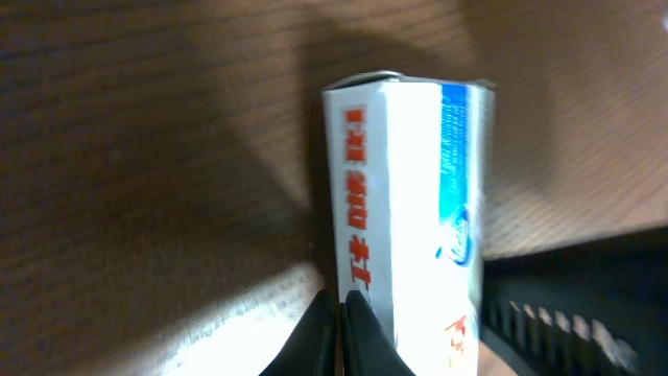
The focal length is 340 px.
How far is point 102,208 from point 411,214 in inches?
3.00

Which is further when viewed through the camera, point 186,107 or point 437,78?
point 437,78

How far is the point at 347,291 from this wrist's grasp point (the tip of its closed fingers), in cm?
0.6

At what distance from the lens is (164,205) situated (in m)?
0.090

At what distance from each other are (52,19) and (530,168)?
0.192 m

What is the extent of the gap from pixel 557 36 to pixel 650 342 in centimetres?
15.1

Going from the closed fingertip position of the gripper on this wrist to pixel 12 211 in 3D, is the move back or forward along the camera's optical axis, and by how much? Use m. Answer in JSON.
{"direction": "back", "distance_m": 0.020}

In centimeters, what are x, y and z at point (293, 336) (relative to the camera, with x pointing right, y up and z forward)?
(-0.9, -2.9, 6.7)

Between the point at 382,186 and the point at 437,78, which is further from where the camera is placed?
the point at 437,78

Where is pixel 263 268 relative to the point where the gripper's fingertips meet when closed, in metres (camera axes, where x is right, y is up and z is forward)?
(-0.022, 0.008, 0.011)

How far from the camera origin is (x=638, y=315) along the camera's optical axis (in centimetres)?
8.0

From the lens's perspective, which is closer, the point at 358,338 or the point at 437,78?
the point at 358,338

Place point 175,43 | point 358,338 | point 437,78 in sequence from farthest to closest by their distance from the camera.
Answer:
point 437,78, point 175,43, point 358,338

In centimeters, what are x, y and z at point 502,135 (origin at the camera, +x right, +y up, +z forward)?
(7.7, 2.5, 15.8)

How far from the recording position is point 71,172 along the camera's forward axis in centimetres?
7.9

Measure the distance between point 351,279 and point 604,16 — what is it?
216mm

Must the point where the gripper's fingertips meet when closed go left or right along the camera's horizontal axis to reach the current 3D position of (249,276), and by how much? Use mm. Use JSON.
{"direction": "left", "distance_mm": 26}

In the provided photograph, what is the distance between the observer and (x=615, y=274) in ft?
0.275

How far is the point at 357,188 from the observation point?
0.289 feet

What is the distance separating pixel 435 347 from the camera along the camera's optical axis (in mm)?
91

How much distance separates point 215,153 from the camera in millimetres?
95

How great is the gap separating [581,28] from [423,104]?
0.163 meters

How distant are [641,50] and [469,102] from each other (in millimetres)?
218

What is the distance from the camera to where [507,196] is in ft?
0.543

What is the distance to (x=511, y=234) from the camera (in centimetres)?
17.1

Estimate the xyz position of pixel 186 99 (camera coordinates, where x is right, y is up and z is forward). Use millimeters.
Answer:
(-40, 24, 90)

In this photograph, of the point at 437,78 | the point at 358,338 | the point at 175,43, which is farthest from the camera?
the point at 437,78
